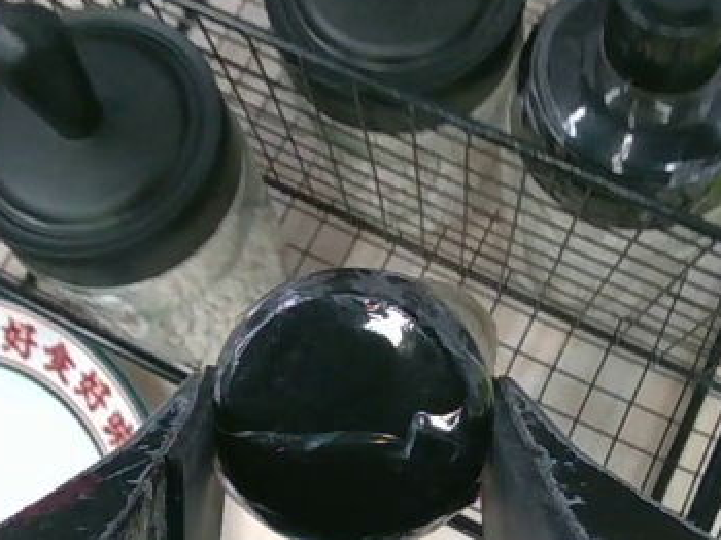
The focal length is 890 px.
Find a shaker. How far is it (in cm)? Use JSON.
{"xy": [108, 178], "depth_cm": 19.1}
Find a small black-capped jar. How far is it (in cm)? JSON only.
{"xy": [654, 58], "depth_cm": 17.0}
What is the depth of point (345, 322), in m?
0.12
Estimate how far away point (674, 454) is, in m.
0.31
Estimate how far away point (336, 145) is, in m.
0.25
